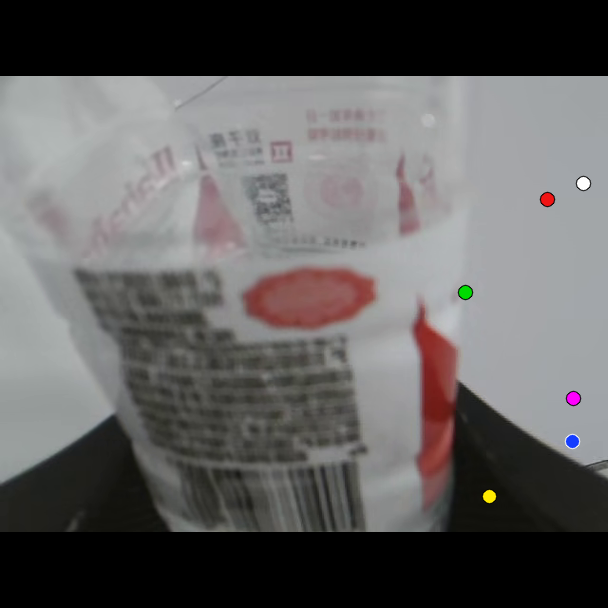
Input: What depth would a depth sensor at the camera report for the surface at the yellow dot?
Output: 6.7cm
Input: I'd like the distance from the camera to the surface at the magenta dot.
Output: 24.6cm
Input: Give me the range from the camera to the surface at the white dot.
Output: 25.6cm
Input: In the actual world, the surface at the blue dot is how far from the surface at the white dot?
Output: 13.7cm
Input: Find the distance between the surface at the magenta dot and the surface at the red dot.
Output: 10.8cm
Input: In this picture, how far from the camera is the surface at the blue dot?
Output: 24.5cm
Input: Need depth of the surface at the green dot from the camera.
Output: 27.6cm
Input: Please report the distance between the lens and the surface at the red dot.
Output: 26.3cm
